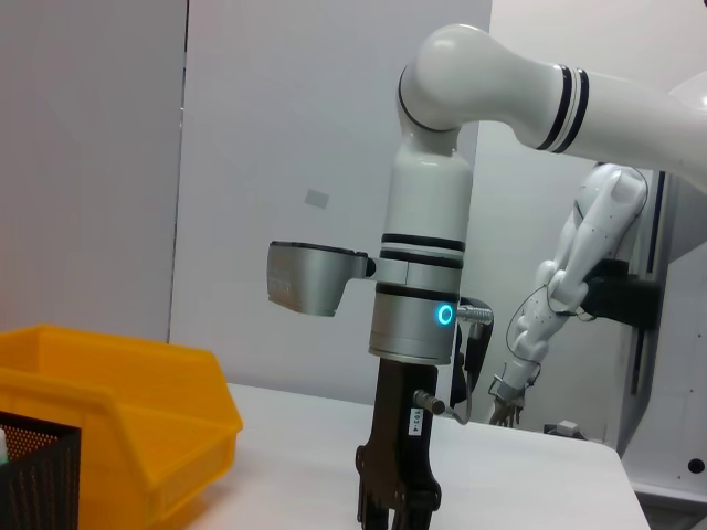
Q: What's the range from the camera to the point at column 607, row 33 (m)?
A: 2.30
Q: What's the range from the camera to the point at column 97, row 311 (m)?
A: 0.77
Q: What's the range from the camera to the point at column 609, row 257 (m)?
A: 1.91
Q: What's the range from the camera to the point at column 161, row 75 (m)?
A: 0.86
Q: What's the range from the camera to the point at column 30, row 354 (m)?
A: 0.62
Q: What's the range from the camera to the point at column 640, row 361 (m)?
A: 1.95
